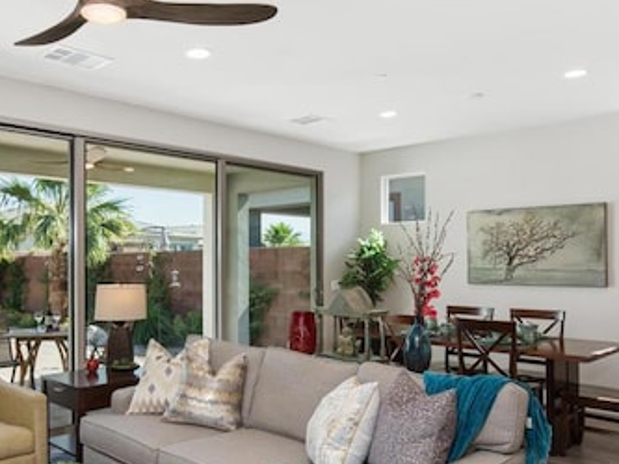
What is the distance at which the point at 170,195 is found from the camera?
561 centimetres

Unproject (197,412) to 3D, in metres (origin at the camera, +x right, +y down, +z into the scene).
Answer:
(-0.64, 1.04, 3.42)

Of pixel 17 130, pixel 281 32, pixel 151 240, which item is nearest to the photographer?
pixel 281 32

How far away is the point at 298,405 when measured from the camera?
3.25 meters

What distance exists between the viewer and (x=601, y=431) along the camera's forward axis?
5202 millimetres

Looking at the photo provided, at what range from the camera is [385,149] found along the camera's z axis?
759 cm

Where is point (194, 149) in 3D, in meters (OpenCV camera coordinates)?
(-1.11, -0.79, 5.75)

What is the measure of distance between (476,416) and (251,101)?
3.39 metres

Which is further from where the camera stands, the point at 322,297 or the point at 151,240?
the point at 322,297

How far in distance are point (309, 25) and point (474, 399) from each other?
2236 mm

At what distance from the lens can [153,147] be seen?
5.38 metres

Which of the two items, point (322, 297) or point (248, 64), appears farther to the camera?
point (322, 297)

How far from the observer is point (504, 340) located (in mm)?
4509

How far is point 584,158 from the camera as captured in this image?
242 inches

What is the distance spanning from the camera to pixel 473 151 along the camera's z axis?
270 inches

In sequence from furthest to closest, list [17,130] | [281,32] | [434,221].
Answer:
[434,221]
[17,130]
[281,32]

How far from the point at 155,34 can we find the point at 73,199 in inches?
66.9

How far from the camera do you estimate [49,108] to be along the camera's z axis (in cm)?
455

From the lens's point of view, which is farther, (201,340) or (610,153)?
(610,153)

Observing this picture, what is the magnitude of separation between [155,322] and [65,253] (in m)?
1.15

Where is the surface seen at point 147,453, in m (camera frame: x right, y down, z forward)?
(-0.84, 1.16, 3.07)

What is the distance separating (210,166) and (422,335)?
3224 millimetres

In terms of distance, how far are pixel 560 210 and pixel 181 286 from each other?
3.72 metres
